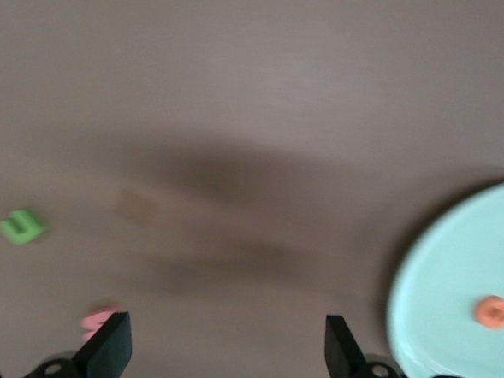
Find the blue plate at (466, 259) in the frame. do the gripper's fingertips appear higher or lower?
Lower
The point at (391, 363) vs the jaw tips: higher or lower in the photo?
Lower
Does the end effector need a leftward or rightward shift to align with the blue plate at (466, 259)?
Right
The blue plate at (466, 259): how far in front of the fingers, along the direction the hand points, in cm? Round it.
Approximately 9 centimetres
